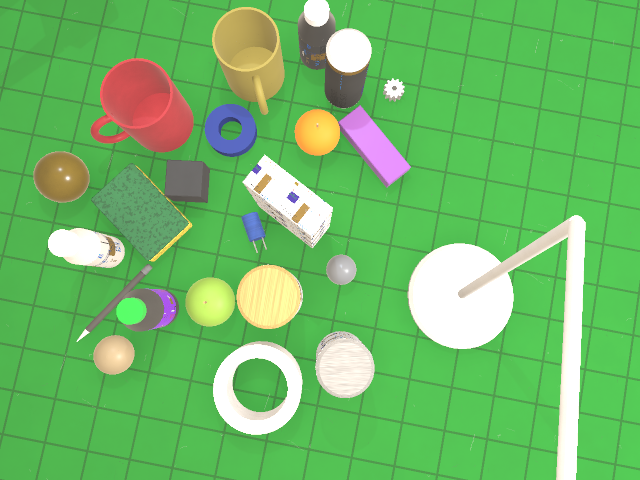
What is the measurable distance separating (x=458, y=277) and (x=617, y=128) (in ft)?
1.019

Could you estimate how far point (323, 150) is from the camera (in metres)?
0.722

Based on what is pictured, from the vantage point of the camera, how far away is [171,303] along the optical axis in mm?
705

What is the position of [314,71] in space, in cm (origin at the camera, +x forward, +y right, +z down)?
(77.2, -0.8, -23.6)

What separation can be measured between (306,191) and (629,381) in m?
0.512

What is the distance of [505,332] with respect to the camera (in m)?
0.739

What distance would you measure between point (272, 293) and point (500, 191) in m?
0.351

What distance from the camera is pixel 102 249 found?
67.0 cm

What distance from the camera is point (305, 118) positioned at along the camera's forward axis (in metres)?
0.714

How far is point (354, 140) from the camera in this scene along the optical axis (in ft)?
2.420

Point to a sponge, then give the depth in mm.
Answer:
[141,212], 725 mm

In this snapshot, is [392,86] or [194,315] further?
[392,86]

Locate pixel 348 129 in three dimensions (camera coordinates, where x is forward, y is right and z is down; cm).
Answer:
(73.9, 3.8, -14.8)

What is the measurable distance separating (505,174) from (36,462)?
734mm

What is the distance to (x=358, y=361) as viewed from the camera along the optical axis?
2.016 ft

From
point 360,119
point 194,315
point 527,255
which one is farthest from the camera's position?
point 360,119

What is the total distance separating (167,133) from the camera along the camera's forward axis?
27.46 inches

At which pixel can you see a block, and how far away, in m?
(373, 146), 0.737 m

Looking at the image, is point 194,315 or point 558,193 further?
point 558,193
